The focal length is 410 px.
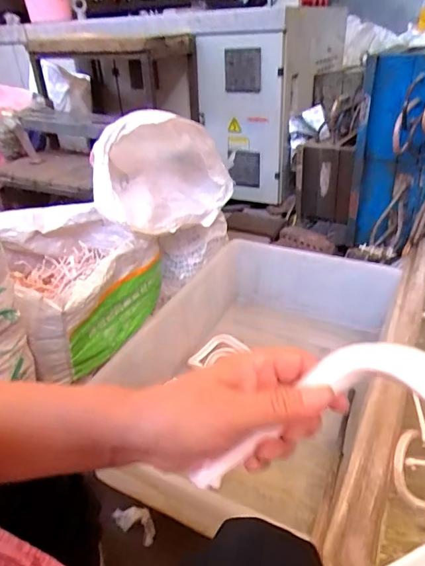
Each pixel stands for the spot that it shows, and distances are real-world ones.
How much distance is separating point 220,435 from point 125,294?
806 millimetres

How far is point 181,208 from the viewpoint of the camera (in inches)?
47.08

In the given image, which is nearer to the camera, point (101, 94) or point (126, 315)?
point (126, 315)

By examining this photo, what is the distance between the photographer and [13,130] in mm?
1649

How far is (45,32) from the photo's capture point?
2.014m

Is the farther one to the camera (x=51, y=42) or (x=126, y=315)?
(x=51, y=42)

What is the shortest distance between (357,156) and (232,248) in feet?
1.888

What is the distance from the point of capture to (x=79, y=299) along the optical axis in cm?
82.6

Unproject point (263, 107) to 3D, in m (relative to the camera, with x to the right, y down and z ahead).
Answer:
(0.211, -0.733, 1.719)

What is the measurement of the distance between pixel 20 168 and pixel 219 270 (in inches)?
35.90

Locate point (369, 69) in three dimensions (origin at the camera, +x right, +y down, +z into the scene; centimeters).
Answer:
(53.1, -72.4, 139.4)

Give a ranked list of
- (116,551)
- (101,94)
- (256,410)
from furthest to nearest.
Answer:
(101,94)
(116,551)
(256,410)

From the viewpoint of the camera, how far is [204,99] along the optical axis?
1810mm

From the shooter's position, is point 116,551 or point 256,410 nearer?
point 256,410

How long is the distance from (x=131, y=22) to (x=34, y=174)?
0.680 meters

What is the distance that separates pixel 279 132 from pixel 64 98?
97.9 centimetres

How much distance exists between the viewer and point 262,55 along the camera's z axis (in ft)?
5.120

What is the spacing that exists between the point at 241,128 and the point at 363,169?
1.901ft

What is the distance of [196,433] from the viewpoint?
0.245 m

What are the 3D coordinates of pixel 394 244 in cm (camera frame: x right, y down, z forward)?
(61.6, -12.9, 139.9)

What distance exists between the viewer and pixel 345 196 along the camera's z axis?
1651mm

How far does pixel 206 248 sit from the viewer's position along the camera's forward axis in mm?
1360

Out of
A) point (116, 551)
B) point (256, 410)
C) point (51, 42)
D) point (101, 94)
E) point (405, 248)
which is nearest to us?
point (256, 410)
